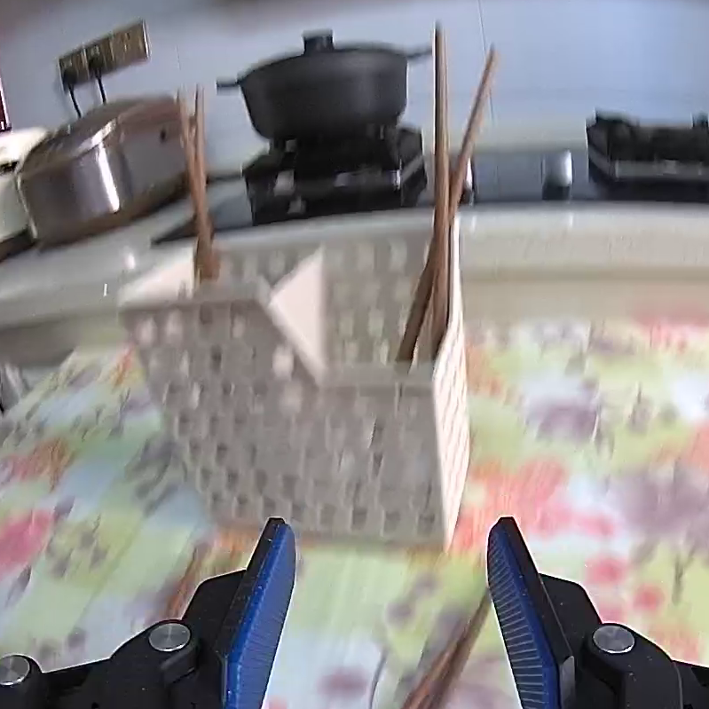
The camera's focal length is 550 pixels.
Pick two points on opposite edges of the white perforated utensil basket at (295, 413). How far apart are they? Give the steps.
Real size ~ 16.1 cm
Edges: (286, 232), (303, 533)
Size in pixels = sqrt((303 - 286)**2 + (533 - 232)**2) = 301 px
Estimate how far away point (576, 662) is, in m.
0.074
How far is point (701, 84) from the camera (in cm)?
76.8
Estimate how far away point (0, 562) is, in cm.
30.0
